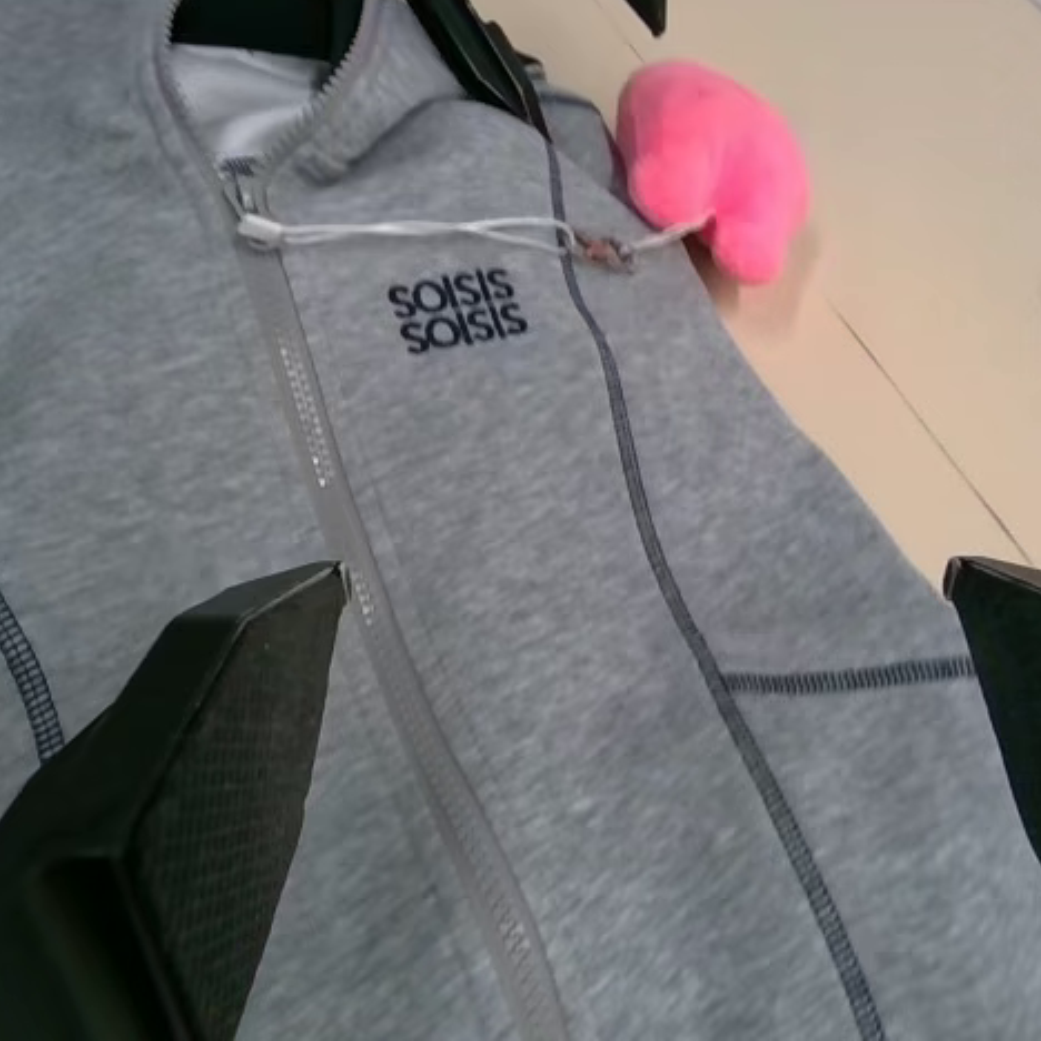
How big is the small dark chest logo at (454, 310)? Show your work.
Actual size ~ 4.1 cm
Edges: (399, 320), (517, 299)
Size in pixels = sqrt((517 - 399)**2 + (320 - 299)**2) = 120 px
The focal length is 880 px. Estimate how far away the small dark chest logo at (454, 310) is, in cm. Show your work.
Depth = focal length * actual size / size in pixels = 880 * 4.1 / 120 = 30.1 cm
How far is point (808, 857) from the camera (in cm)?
22.2
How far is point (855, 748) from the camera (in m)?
0.239
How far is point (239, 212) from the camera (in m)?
0.270
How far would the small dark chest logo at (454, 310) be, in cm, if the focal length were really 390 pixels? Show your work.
Depth = focal length * actual size / size in pixels = 390 * 4.1 / 120 = 13.3 cm
